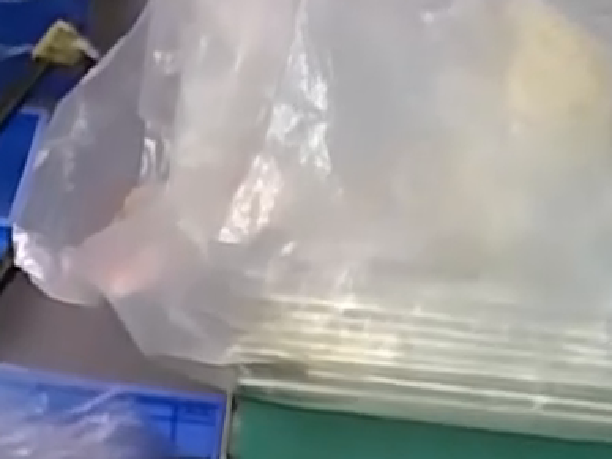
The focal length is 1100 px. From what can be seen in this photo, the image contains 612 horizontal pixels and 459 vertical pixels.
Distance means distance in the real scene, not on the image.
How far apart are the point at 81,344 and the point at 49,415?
126 millimetres

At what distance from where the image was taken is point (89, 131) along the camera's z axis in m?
0.545

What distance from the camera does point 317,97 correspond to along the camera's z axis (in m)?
0.410

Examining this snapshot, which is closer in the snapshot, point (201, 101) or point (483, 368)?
point (201, 101)

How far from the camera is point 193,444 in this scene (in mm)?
1304

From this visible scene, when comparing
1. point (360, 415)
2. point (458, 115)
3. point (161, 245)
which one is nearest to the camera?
point (161, 245)

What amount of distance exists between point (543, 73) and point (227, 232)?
0.600 feet

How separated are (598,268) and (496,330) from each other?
51 millimetres

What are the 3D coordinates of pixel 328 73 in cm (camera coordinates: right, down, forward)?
(0.8, -5.9, 42.1)

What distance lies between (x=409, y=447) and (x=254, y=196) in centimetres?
11.7

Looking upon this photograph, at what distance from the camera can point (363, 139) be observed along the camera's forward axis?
1.447 ft

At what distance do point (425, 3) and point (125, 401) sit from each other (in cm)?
87.7

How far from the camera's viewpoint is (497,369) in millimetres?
446

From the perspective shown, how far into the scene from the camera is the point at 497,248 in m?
0.467

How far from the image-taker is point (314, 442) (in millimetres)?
429

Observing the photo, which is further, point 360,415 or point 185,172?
point 360,415

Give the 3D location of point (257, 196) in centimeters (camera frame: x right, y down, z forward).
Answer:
(-1.7, -1.2, 38.8)

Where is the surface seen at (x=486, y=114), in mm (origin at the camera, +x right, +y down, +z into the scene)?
(75, -49, 478)

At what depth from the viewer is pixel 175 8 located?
413mm

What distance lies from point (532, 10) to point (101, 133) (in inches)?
8.33

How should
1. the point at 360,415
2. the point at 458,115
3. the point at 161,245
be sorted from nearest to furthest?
the point at 161,245, the point at 360,415, the point at 458,115

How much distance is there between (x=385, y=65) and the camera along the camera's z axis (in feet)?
1.477

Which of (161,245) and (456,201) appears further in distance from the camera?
(456,201)
